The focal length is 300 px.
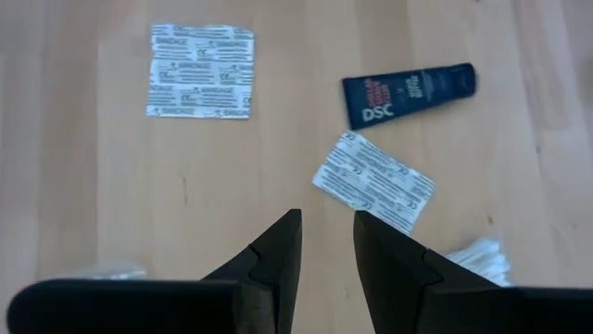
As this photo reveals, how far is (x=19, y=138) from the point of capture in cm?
25.4

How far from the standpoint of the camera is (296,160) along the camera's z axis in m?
0.253

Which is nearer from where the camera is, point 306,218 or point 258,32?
point 306,218

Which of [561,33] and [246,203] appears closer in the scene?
[246,203]

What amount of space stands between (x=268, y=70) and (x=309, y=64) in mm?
37

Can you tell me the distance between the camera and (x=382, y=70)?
0.866ft

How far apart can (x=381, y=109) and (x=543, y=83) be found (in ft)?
0.500

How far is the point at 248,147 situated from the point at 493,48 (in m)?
0.236

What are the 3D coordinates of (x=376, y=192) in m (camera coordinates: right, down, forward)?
(0.064, 0.019, 0.249)

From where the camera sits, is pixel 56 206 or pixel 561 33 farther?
pixel 561 33

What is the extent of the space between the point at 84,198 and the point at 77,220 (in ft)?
0.062

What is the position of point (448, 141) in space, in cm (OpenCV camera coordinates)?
(12.9, -2.4, 25.6)

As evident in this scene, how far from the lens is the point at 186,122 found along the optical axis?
0.843 feet

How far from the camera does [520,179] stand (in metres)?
0.253

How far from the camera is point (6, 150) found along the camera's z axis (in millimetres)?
253

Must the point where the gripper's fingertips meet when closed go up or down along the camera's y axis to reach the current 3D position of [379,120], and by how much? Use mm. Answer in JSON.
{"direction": "up", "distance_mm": 61}

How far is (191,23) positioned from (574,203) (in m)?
0.367

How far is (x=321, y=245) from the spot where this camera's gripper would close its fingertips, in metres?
0.142

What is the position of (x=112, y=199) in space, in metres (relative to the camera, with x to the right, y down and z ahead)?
(-0.155, 0.024, 0.248)

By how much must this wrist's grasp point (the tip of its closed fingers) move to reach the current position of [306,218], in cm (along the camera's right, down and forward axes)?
(-0.4, 2.1, 13.8)

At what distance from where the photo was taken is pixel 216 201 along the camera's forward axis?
0.815 feet

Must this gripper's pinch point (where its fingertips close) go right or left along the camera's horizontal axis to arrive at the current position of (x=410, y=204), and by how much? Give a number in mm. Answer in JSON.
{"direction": "right", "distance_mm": 82}

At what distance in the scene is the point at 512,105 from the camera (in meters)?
0.261

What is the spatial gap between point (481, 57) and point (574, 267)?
193mm

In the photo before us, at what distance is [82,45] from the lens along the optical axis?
0.265 m
